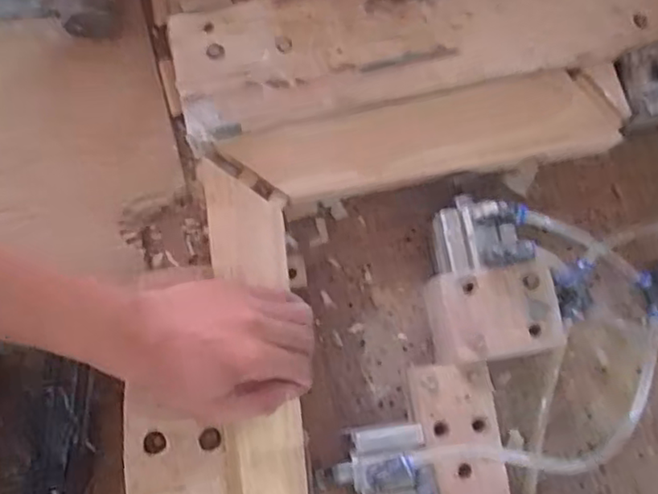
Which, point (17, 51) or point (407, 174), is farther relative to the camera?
point (17, 51)

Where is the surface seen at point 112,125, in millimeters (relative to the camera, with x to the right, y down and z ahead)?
(-177, -100, 524)

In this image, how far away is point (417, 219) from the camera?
0.520m

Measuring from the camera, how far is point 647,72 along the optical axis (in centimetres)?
49.2

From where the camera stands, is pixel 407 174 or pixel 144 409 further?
pixel 407 174

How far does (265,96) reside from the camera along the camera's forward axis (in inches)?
18.74

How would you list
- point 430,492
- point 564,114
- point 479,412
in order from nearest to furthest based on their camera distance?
point 430,492, point 479,412, point 564,114

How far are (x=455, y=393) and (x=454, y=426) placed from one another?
0.073 ft

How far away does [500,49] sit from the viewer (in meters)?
0.489

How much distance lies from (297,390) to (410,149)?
195 millimetres

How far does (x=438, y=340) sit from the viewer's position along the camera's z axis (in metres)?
0.451

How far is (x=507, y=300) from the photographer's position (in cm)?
44.5

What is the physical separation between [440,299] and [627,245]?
0.173 metres

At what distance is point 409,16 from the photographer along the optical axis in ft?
1.600

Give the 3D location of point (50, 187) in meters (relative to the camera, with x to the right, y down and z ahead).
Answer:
(-0.221, -0.047, 0.509)

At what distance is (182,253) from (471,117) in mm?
248

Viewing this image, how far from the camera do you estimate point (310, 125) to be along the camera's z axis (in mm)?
481

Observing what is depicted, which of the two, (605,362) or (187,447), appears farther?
(605,362)

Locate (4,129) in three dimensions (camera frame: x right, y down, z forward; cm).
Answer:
(-26.7, -9.6, 52.7)

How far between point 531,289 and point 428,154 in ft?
0.404

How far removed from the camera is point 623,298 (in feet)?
1.728

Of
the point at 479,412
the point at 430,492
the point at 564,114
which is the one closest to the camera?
the point at 430,492

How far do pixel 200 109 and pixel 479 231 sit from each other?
0.725 feet
